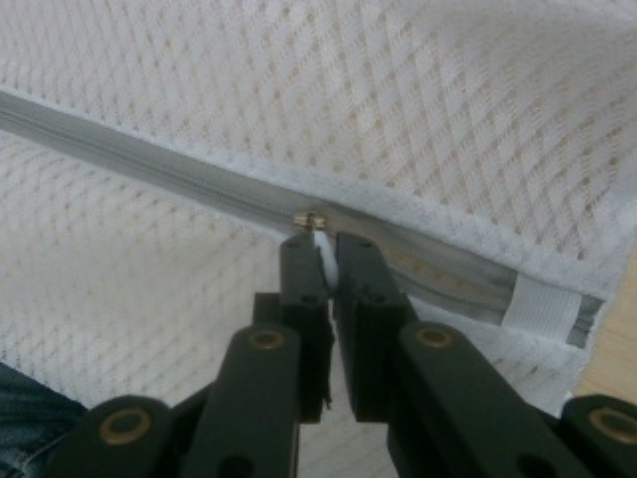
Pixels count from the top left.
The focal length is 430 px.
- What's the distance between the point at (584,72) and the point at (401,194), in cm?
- about 6.2cm
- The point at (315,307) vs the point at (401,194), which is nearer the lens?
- the point at (315,307)
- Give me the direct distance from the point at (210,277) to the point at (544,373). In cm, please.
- about 11.2cm
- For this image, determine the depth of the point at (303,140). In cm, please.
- about 14.6cm
